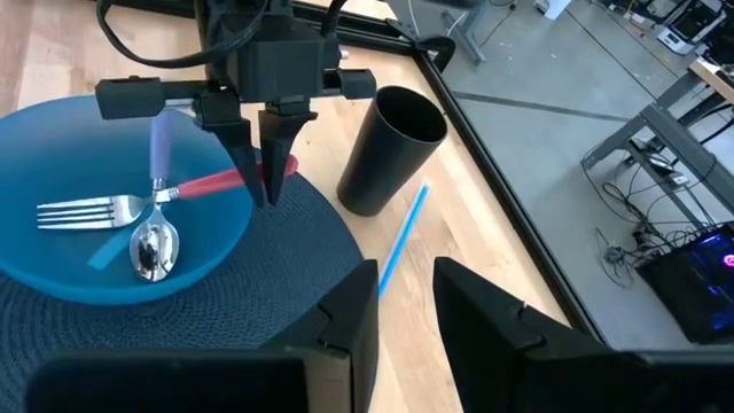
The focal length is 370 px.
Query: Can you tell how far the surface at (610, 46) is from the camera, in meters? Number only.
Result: 4.27
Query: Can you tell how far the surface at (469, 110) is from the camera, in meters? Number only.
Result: 2.39
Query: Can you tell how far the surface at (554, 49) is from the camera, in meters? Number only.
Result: 3.78
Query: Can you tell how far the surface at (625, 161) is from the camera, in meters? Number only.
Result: 2.73
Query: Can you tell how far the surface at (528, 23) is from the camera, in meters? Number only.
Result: 3.96
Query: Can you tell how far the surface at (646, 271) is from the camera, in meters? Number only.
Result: 2.10
